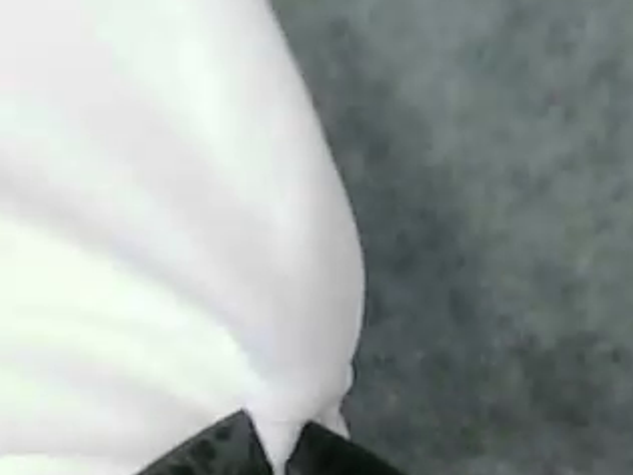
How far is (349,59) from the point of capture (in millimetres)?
111

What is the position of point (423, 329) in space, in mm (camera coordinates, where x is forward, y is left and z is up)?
(130, -15, -13)

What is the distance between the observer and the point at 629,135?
0.11 m

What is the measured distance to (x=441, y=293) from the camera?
126 mm

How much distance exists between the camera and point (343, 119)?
4.54 inches

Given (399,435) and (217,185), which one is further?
(399,435)

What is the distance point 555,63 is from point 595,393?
5.0 cm

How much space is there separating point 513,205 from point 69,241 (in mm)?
61

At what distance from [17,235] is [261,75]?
0.146 feet

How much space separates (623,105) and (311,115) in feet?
0.12

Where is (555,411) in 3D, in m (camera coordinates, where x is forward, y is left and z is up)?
(0.133, -0.035, -0.026)

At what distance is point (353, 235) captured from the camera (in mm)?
122

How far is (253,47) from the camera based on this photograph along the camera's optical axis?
110 mm

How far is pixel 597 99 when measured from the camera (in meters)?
0.11

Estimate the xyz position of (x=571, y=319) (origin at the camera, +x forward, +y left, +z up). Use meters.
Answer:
(0.124, -0.035, -0.011)

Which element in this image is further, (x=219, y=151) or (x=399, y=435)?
(x=399, y=435)

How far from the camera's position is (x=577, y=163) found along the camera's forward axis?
0.11 metres

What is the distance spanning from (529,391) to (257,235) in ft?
0.15

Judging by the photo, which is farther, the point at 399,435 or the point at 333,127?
the point at 399,435

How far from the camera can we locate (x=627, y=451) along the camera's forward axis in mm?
134
